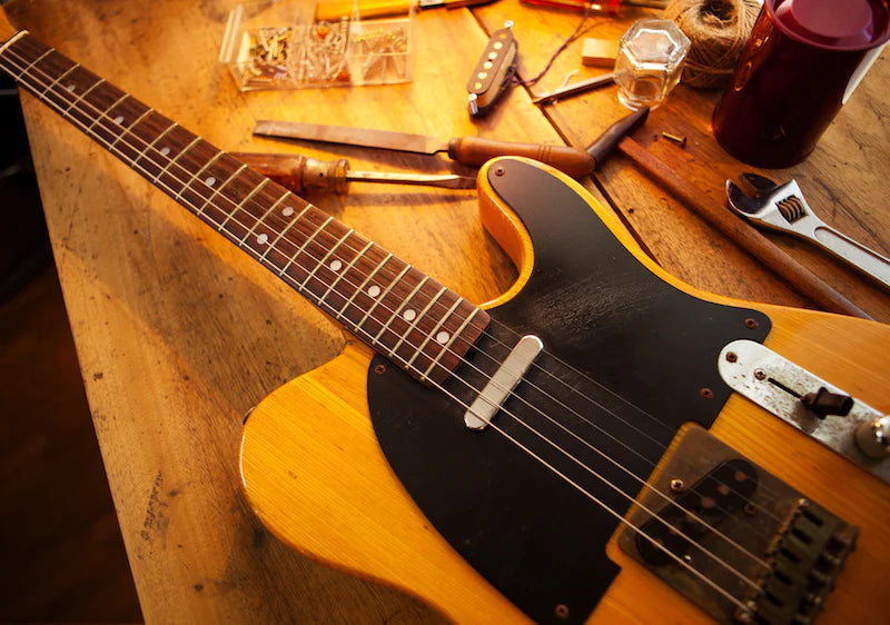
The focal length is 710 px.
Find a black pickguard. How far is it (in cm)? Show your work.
Pixel: (562, 389)
Opposite edges: (488, 579), (625, 249)
Apparent size = sqrt((625 - 488)^2 + (579 - 249)^2) = 357 px
Real size ≈ 15.4 cm
Distance = focal length * real size / apparent size = 710 * 15.4 / 357 = 30.6 cm
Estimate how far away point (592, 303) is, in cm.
32.4
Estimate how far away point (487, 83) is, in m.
0.44
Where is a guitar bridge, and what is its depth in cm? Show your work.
Pixel: (737, 536)
Opposite edges: (648, 492), (832, 585)
Apparent size = sqrt((832 - 648)^2 + (585 - 492)^2) = 206 px
Real size ≈ 8.0 cm
Distance = focal length * real size / apparent size = 710 * 8.0 / 206 = 27.6 cm
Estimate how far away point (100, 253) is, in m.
0.42
